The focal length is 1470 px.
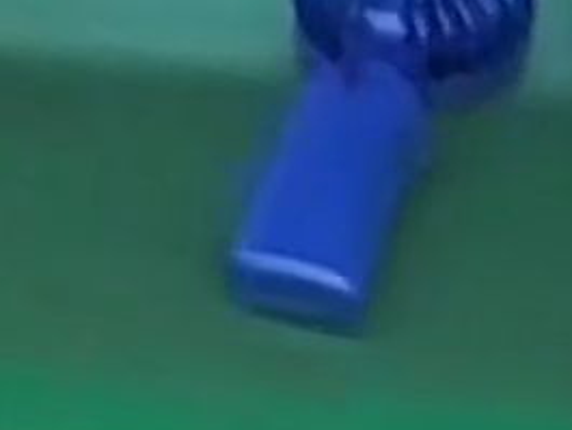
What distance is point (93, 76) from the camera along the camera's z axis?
0.653 m

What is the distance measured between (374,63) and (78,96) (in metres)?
0.199

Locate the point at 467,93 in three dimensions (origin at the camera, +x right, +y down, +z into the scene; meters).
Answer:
(0.064, -0.042, 0.516)

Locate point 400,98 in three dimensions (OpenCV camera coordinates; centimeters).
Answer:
(3.8, -3.9, 48.9)

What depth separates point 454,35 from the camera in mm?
500

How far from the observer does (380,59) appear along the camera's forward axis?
49.4 cm

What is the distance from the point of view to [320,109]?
49.2cm

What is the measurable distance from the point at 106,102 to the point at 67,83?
0.019 metres

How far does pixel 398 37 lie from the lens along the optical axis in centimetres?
49.6

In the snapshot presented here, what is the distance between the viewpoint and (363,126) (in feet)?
1.596

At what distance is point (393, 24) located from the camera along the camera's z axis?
0.497 metres

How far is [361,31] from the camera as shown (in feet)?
1.633

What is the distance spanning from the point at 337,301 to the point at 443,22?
10.9cm

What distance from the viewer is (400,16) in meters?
0.500

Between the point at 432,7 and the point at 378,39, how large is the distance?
23mm

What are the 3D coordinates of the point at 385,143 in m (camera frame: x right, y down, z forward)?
(0.033, -0.023, 0.483)
